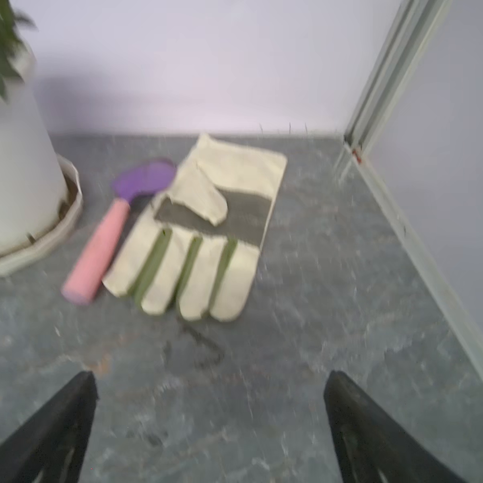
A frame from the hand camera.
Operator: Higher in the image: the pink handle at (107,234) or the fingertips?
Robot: the pink handle at (107,234)
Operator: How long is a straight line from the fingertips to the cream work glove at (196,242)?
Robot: about 7.5 inches
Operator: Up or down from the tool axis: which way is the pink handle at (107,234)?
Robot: down
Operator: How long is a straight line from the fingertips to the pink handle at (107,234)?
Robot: about 8.2 inches
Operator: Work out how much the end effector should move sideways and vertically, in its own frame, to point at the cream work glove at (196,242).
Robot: left: 0.5 inches; down: 1.7 inches
